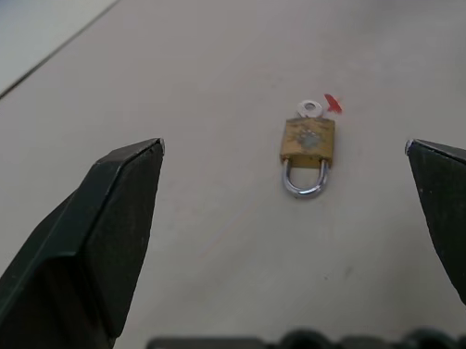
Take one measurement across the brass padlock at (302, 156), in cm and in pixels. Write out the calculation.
Real size ~ 2.4 cm
Opposite edges: (280, 154), (331, 159)
Apparent size = sqrt((331 - 280)**2 + (159 - 154)**2) = 51 px
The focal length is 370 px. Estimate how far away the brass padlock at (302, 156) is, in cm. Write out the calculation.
Distance = focal length * real size / apparent size = 370 * 2.4 / 51 = 17.4 cm
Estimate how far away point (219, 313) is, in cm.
13.1
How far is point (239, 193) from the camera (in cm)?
16.8
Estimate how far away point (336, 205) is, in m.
0.157
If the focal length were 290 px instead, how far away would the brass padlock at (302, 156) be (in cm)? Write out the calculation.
Distance = focal length * real size / apparent size = 290 * 2.4 / 51 = 13.6 cm
